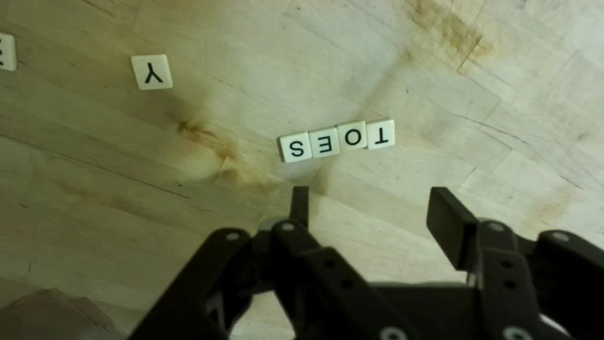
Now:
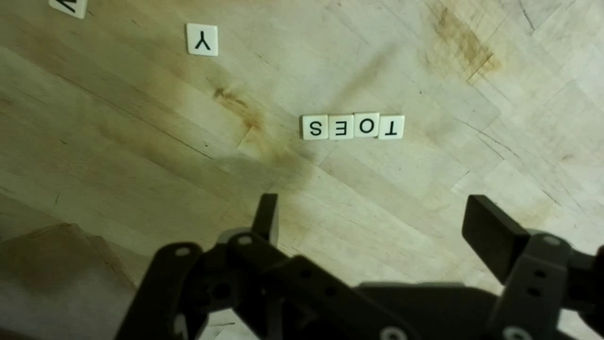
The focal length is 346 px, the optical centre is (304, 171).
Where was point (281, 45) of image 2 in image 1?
[242, 63]
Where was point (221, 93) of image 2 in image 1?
[185, 127]
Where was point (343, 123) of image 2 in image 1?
[327, 139]
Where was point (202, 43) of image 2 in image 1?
[152, 76]
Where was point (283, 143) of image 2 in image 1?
[264, 170]
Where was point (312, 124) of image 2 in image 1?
[292, 145]
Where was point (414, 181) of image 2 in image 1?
[416, 188]
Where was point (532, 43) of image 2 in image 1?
[524, 17]
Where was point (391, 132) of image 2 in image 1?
[382, 139]
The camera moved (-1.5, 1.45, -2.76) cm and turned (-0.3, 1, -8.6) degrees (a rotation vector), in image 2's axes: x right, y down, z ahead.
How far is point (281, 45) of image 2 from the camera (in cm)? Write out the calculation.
In image 1: (242, 63)
Lens distortion: small
Without the rotation = (242, 63) rotated by (0.3, -1, 8.6) degrees = (253, 52)
Parallax in x = 253 − 281 = -28 px
Pixels from centre = 253 − 304 = -51 px
Depth = (focal length × move right − pixels from centre × move ahead) / parallax = (346 × (-1.5) − (-51) × (-2.76)) / (-28) = (-519 − 140.76) / (-28) = -659.76 / (-28) = 23.6 cm
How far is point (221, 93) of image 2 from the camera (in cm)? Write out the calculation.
In image 1: (185, 127)
Lens distortion: small
Without the rotation = (185, 127) rotated by (0.3, -1, 8.6) degrees = (186, 107)
Parallax in x = 186 − 221 = -35 px
Pixels from centre = 186 − 304 = -118 px
Depth = (focal length × move right − pixels from centre × move ahead) / parallax = (346 × (-1.5) − (-118) × (-2.76)) / (-35) = (-519 − 325.68) / (-35) = -844.68 / (-35) = 24.1 cm
